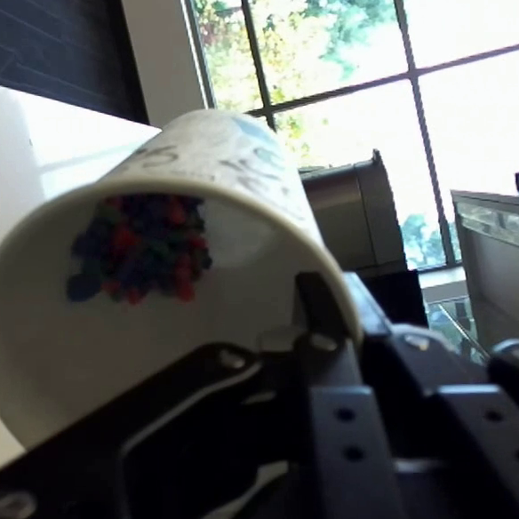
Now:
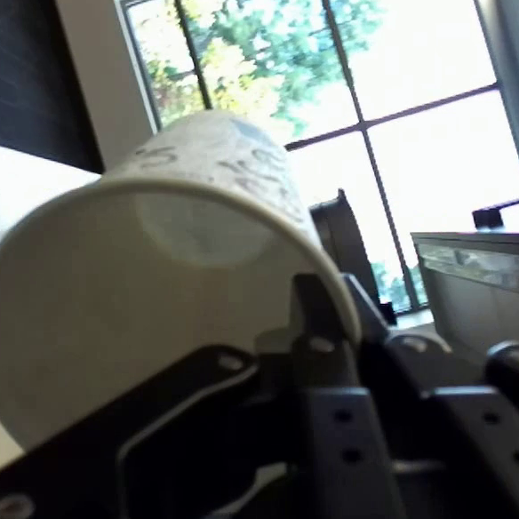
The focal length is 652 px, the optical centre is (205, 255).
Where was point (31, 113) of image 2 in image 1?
[75, 49]
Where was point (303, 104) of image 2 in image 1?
[354, 46]
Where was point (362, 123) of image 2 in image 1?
[412, 70]
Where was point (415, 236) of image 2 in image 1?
[455, 194]
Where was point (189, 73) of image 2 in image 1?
[238, 9]
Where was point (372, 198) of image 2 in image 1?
[415, 152]
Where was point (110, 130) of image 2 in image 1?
[153, 69]
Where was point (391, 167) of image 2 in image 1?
[438, 120]
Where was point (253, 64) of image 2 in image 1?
[305, 2]
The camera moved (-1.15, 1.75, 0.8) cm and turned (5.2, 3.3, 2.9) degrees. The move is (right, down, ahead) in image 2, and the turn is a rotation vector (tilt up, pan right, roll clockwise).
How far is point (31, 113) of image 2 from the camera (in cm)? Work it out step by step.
In image 1: (75, 49)
Lens distortion: small
Corrected for the turn = (75, 49) rotated by (-5.2, -3.3, -2.9) degrees = (30, 118)
Parallax in y = 118 - 113 = 5 px, too small to triangulate
Estimated depth ≈ 371.7 cm
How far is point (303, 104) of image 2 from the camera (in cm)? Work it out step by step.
In image 1: (354, 46)
Lens distortion: small
Corrected for the turn = (354, 46) rotated by (-5.2, -3.3, -2.9) degrees = (303, 105)
Parallax in y = 105 - 104 = 1 px, too small to triangulate
Estimated depth ≈ 433.7 cm
